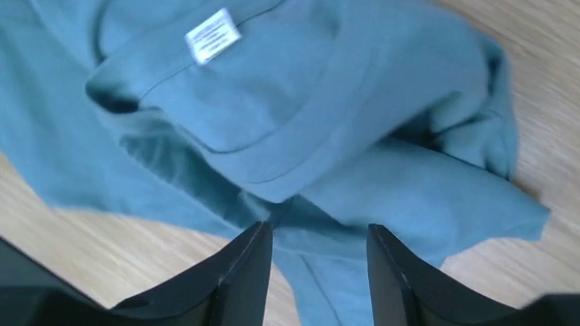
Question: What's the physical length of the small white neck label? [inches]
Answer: 1.1 in.

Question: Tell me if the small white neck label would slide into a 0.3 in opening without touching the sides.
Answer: Nope.

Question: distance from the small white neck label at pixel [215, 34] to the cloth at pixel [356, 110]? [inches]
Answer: 3.3 in.

